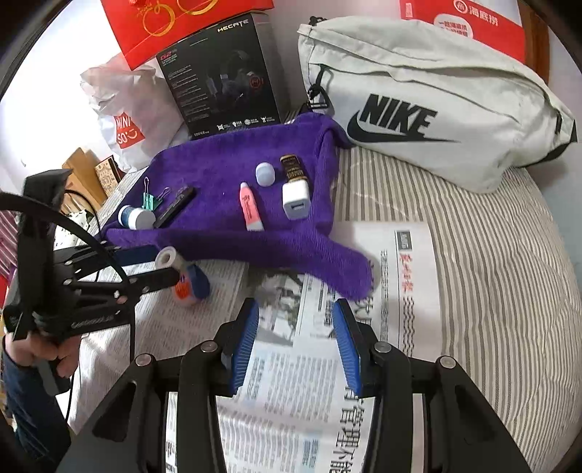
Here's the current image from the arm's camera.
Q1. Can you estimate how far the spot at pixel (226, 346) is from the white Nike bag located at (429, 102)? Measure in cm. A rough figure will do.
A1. ~27cm

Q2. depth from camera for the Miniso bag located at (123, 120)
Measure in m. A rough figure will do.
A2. Maybe 0.30m.

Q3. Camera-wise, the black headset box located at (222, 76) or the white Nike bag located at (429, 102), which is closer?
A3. The white Nike bag.

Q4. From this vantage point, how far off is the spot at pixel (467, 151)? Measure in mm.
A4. About 174mm.

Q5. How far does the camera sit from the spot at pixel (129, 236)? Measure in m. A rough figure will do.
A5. About 0.23m.

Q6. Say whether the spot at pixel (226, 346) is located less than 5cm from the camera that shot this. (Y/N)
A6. N.

